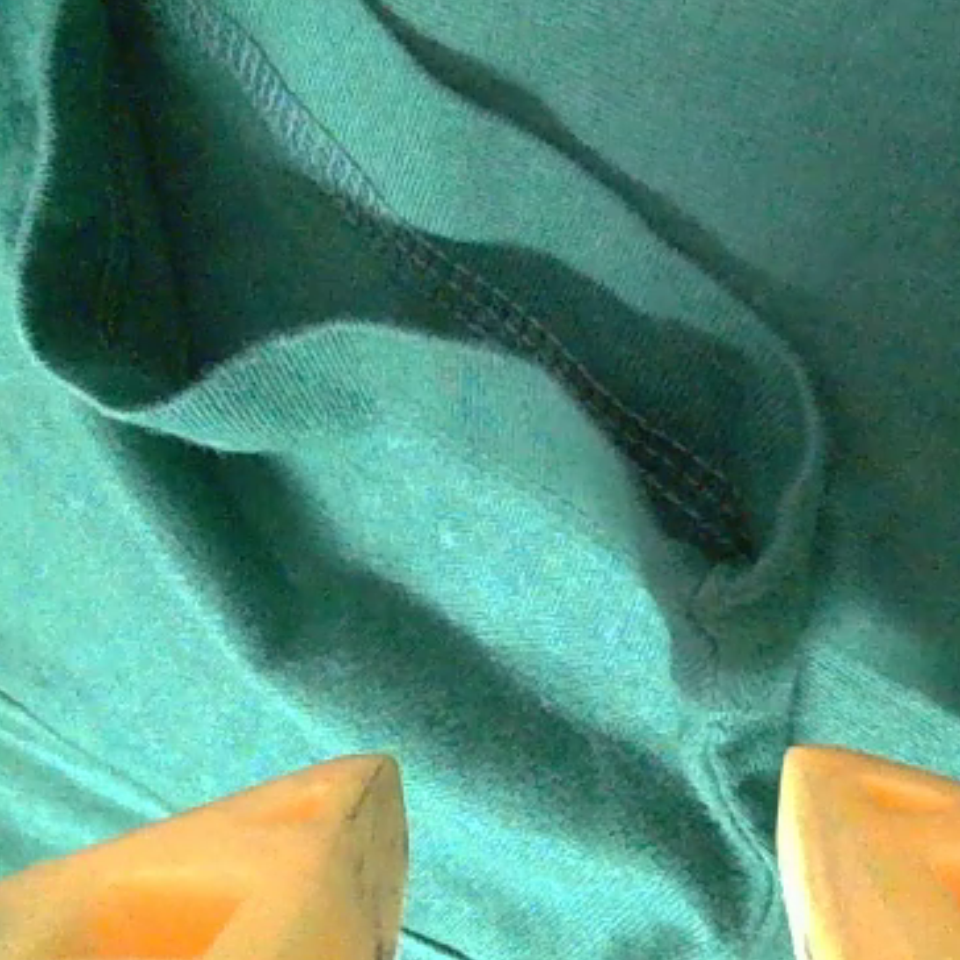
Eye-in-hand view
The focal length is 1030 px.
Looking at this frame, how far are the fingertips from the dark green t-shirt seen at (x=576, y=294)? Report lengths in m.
0.050 m
